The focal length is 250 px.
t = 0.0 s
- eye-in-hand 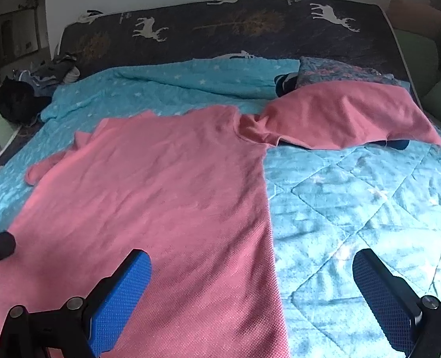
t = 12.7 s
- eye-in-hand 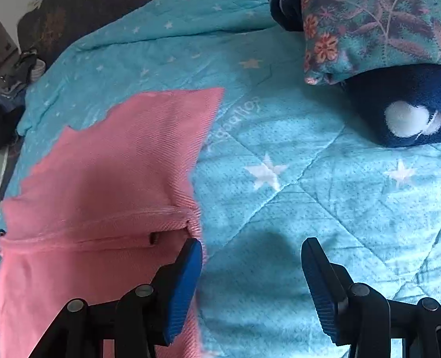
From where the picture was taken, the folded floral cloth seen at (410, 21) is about 7.7 cm away.
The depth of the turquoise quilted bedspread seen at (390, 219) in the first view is 21.4 cm.
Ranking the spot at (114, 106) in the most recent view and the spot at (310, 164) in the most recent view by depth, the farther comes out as the spot at (114, 106) in the most recent view.
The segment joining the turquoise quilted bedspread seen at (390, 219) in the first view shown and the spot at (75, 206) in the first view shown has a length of 37.9 cm.
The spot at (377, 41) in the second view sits 9.3 cm from the camera.
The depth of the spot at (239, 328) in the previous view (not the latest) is 14.6 cm.
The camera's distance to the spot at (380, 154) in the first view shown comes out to 33.8 cm.
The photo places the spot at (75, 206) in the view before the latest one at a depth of 28.1 cm.
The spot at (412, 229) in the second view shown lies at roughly 10.4 cm from the camera.
